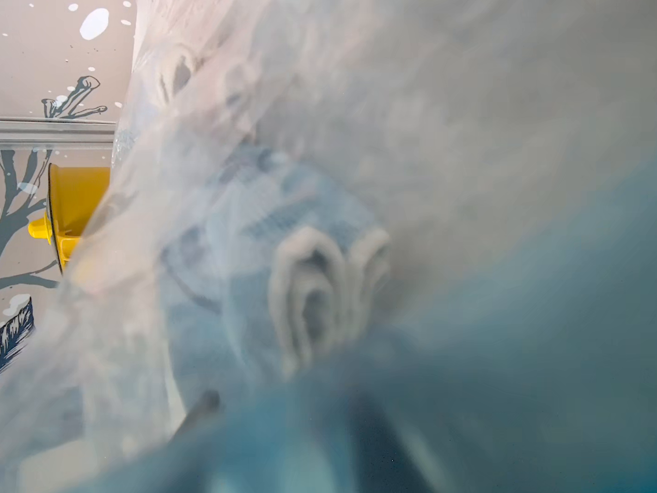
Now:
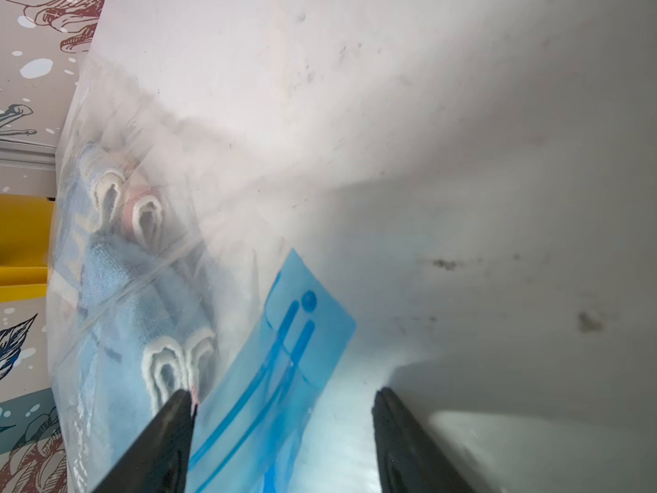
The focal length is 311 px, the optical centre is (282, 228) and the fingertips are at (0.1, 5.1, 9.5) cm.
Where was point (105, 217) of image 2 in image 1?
[178, 104]
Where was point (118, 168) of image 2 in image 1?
[187, 40]
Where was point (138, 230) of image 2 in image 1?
[224, 101]
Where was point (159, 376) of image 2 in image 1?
[301, 319]
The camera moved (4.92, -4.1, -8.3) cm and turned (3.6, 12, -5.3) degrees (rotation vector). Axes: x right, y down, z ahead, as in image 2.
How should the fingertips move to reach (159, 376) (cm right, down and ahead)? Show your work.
Match in image 1: (301, 319)
Lens distortion: small
With the camera's turn undone = (301, 319) rotated by (-3.6, -12, 5.3) degrees = (226, 340)
Disparity in x = 226 - 159 = 67 px
Pixels from centre = 226 - 282 = -56 px
Depth = (focal length × move right - pixels from centre × move ahead) / disparity = (311 × 4.92 - (-56) × (-8.3)) / 67 = (1530.12 - 464.8) / 67 = 1065.32 / 67 = 15.9 cm
Right of the camera ≈ -6.3 cm
Down from the camera ≈ 7.0 cm
From the fingertips = (right, down, depth) - fingertips = (-6.3, 7.0, 15.9) - (0.1, 5.1, 9.5) = (-6.4, 1.9, 6.4) cm
Between the fingers? no
